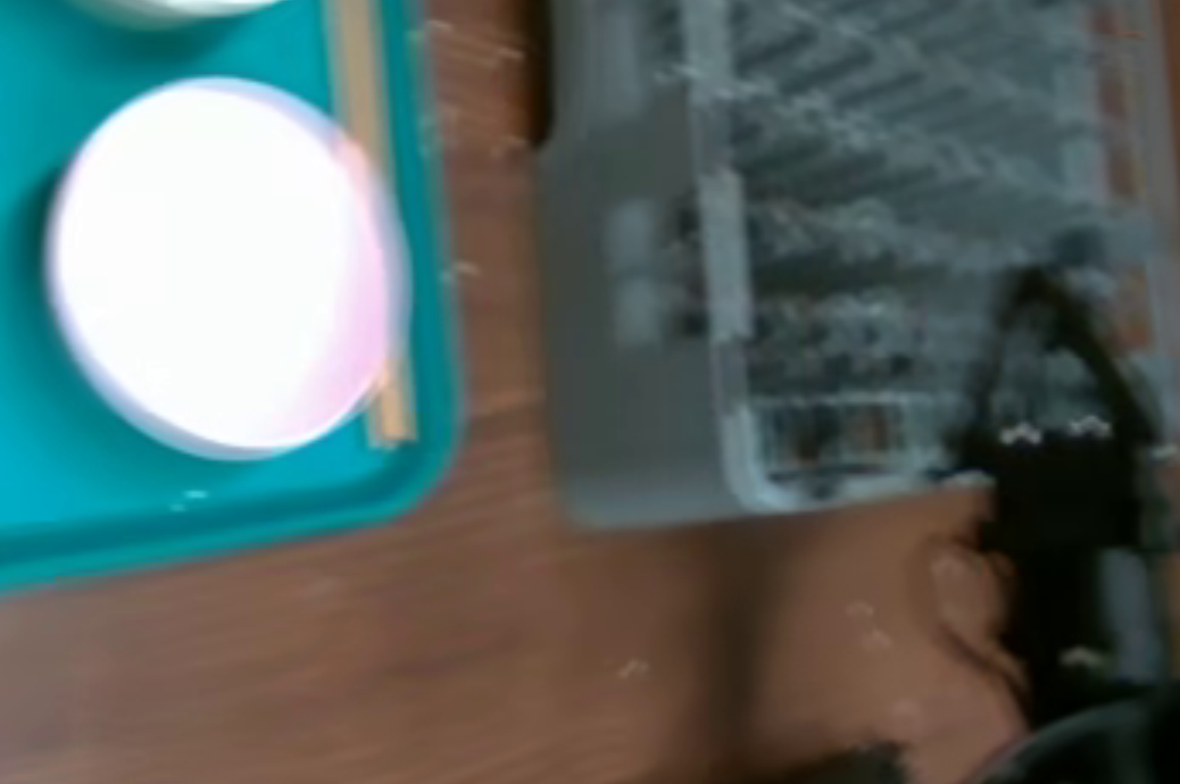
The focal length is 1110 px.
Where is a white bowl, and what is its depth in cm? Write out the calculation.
Location: (230, 257)
Opposite edges: (226, 80), (226, 458)
Span in the image = 458 − 80 = 378 px
Real span ≈ 12.3 cm
Depth = focal length × real span / span in the image = 1110 × 12.3 / 378 = 36.1 cm
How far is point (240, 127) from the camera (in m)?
0.376
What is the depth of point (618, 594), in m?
0.521
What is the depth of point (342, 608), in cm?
42.4
